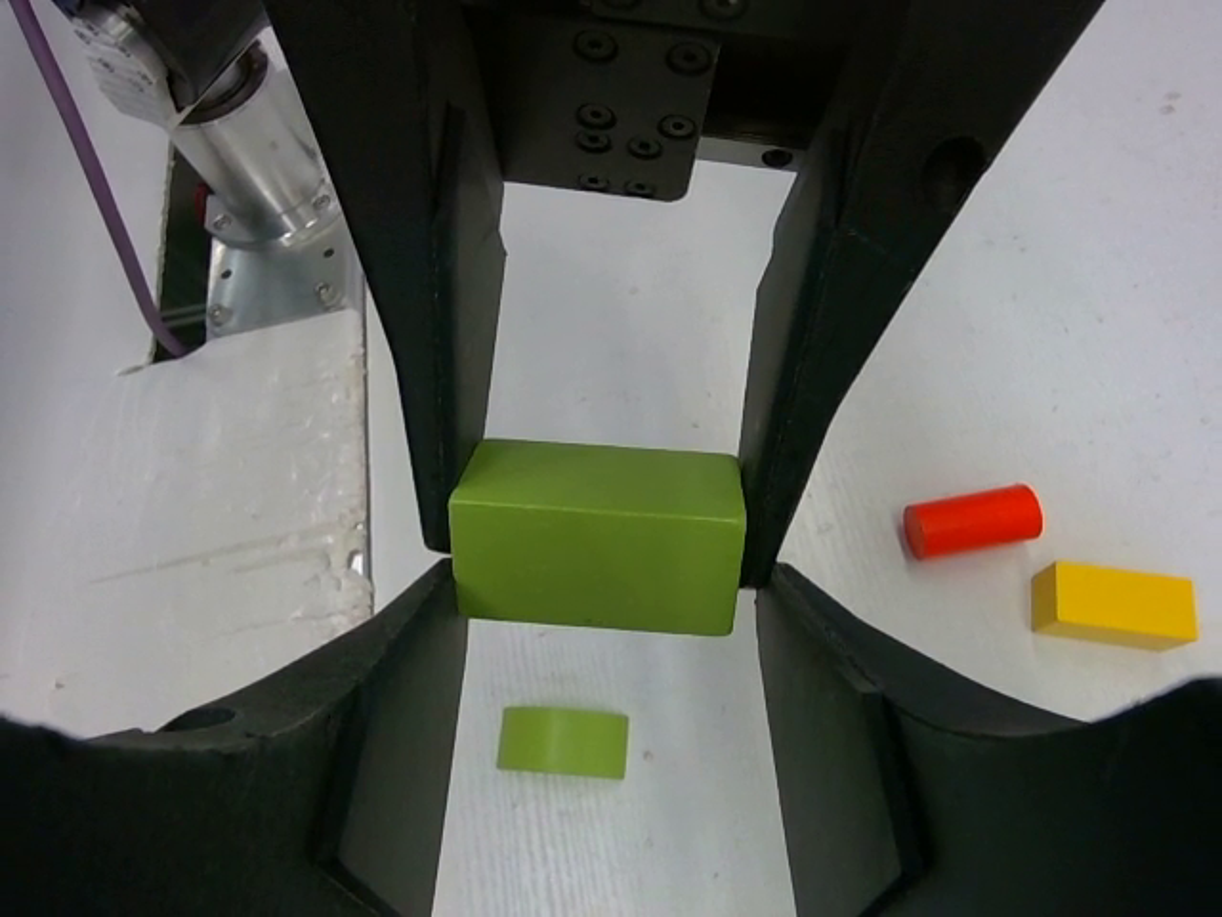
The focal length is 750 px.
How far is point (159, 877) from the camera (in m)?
0.052
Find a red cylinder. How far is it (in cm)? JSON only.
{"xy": [972, 520], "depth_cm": 31.3}
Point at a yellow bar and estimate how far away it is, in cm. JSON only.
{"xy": [1114, 602], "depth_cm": 29.2}
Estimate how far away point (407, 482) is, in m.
0.368
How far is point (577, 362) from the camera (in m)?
0.387
